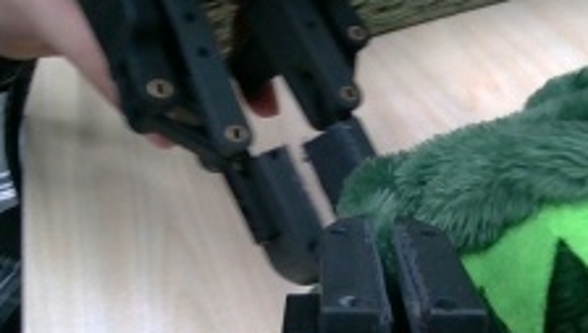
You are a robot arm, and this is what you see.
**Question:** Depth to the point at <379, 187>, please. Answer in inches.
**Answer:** Roughly 4.4 in from the viewpoint.

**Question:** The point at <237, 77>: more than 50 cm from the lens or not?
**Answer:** no

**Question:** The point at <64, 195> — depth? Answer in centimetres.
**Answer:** It's roughly 30.0 cm from the lens.

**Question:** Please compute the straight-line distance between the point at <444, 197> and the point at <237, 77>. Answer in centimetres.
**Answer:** That's roughly 13.5 cm.

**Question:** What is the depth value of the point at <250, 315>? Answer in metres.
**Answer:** It's 0.231 m away.

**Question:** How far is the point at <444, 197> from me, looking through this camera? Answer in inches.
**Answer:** 3.6 in.

